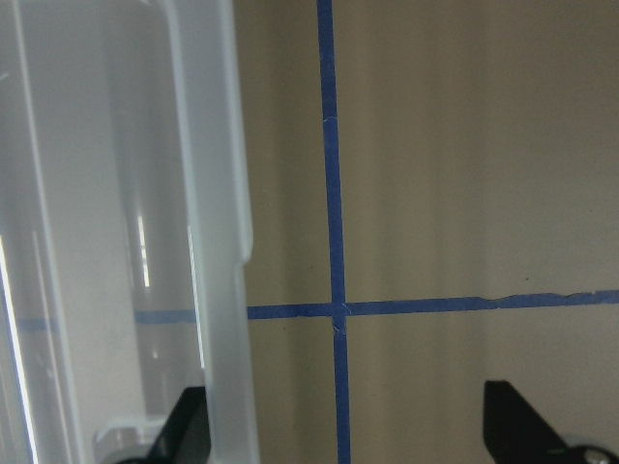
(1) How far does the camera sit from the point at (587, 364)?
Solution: 33.1 centimeters
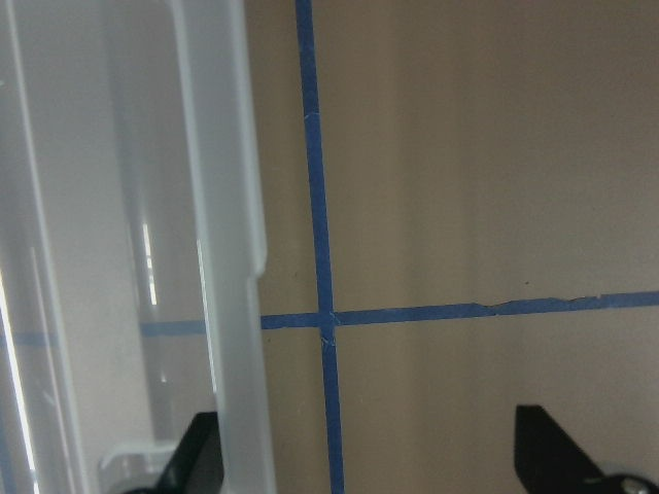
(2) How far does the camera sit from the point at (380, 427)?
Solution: 33.6 centimeters
